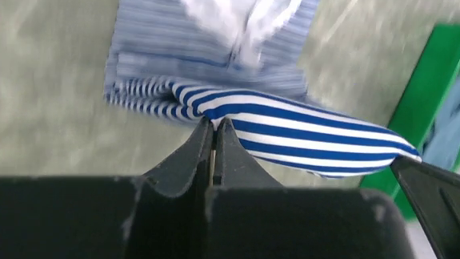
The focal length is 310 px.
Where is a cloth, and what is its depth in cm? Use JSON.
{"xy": [325, 143], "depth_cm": 19.1}
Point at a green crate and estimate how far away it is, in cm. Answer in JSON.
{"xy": [454, 49], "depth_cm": 46.3}
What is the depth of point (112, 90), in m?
0.251
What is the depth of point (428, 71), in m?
0.493
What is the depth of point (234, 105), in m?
0.158
